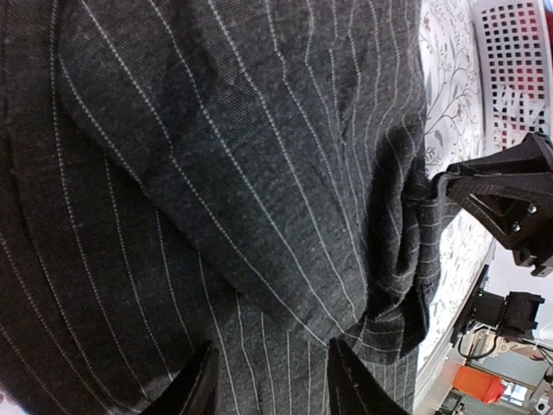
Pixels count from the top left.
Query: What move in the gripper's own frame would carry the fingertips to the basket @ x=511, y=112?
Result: 30.9 cm right, 7.2 cm up, 24.7 cm forward
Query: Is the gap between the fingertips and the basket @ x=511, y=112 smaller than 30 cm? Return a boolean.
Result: false
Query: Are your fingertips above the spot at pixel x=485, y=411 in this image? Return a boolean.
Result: true
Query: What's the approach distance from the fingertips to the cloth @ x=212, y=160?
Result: 0.7 cm
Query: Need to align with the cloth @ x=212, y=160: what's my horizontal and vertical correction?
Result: 1.6 cm left, 6.6 cm up
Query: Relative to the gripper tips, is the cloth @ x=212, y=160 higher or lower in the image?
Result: higher
